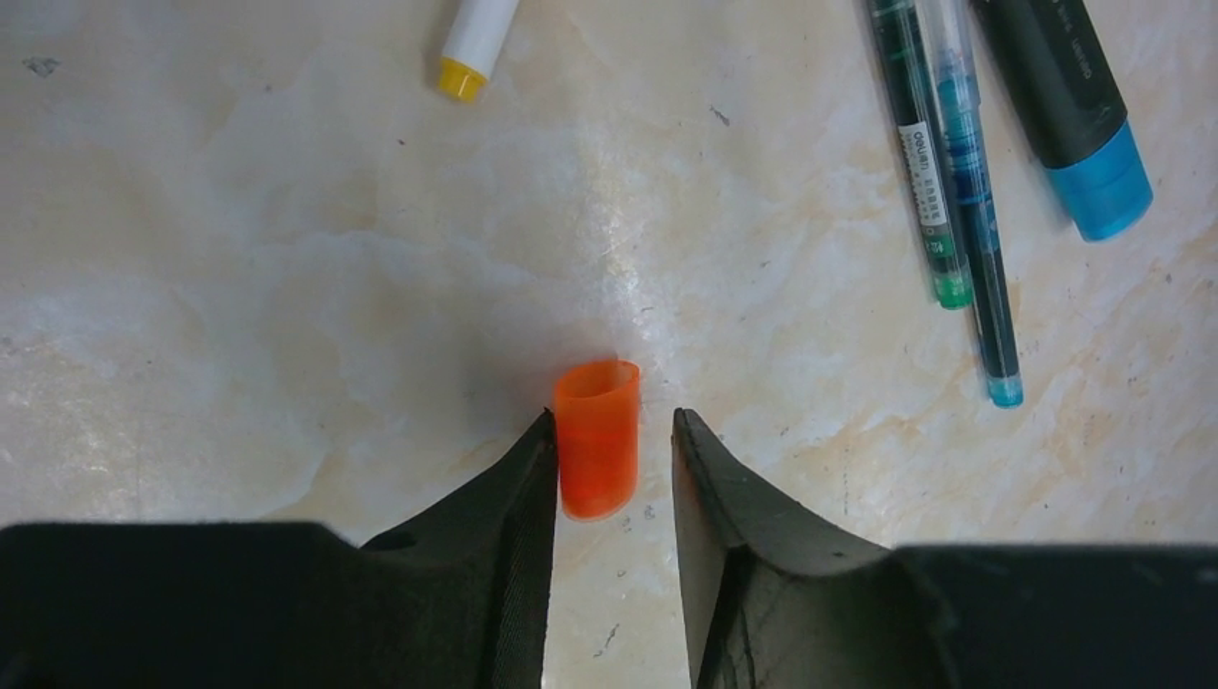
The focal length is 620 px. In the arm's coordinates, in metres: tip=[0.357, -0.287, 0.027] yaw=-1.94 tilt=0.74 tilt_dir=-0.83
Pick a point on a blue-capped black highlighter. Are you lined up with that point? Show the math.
Blue-capped black highlighter: at (1070, 101)
Where the gripper would land if lowered vertically: (619, 425)
Error right in the picture ≈ 0.133 m
Error up in the picture ≈ 0.080 m
Picture right, in the arm's axes = (cos(yaw), sin(yaw)) = (cos(-1.94), sin(-1.94)) = (-0.361, -0.933)
Picture up, in the arm's axes = (-sin(yaw), cos(yaw)) = (0.933, -0.361)
Move = error right × picture right + error up × picture up = 0.133 × (-0.361, -0.933) + 0.080 × (0.933, -0.361) = (0.027, -0.153) m
Goal = tip + move = (0.357, -0.287) + (0.027, -0.153) = (0.384, -0.440) m
Distance to move = √(0.027² + (-0.153)²) = 0.155 m
Lined up (within 0.02 m)? 0.155 ≥ 0.02, so no
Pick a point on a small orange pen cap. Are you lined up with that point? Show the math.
Small orange pen cap: at (598, 457)
Where the gripper would land if lowered vertically: (619, 425)
Error right in the picture ≈ -0.010 m
Error up in the picture ≈ -0.003 m
Picture right, in the arm's axes = (cos(yaw), sin(yaw)) = (cos(-1.94), sin(-1.94)) = (-0.361, -0.933)
Picture up, in the arm's axes = (-sin(yaw), cos(yaw)) = (0.933, -0.361)
Move = error right × picture right + error up × picture up = -0.010 × (-0.361, -0.933) + (-0.003) × (0.933, -0.361) = (0.001, 0.010) m
Goal = tip + move = (0.357, -0.287) + (0.001, 0.010) = (0.358, -0.277) m
Distance to move = √(0.001² + 0.010²) = 0.010 m
Lined up (within 0.02 m)? 0.010 < 0.02, so yes
